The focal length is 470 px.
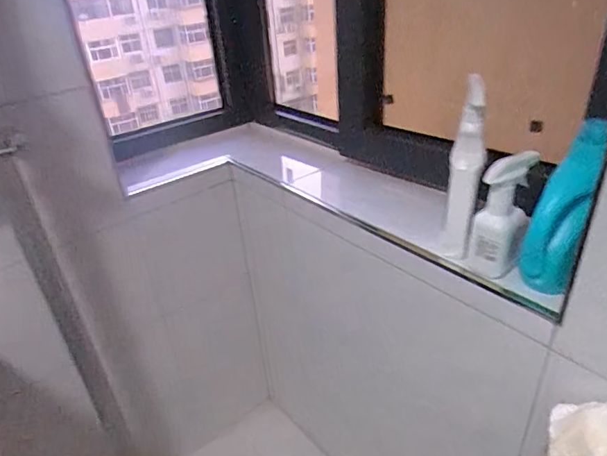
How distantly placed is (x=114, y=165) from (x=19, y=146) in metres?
0.336

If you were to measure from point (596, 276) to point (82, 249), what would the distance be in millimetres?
969

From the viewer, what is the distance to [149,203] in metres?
1.112

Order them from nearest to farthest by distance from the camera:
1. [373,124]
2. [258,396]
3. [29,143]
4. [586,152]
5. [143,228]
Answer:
[586,152], [29,143], [373,124], [143,228], [258,396]

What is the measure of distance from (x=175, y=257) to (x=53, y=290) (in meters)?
0.299

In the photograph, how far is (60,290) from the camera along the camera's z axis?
105.0cm

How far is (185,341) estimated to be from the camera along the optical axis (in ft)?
4.462

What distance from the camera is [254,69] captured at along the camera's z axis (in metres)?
1.451

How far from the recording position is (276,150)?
1.295 m

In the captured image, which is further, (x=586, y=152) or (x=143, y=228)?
(x=143, y=228)

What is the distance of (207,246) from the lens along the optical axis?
1.264 metres

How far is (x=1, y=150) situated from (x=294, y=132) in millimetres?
688

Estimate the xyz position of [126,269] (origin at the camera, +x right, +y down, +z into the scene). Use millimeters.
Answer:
(-438, 103, 1157)

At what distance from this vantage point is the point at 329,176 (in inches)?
45.94

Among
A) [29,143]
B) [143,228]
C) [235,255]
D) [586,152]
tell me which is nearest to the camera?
[586,152]

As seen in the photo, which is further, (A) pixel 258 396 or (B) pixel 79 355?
(A) pixel 258 396

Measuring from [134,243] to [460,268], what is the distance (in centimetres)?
76.4

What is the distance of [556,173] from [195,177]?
0.810 m

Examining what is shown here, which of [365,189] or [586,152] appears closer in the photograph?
[586,152]

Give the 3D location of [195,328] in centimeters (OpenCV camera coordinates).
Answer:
(-31.3, 29.1, 135.4)

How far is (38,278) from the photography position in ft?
3.290

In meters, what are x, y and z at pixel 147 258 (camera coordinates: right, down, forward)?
(-0.393, 0.077, 1.179)

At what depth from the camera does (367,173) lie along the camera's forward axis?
1099 millimetres
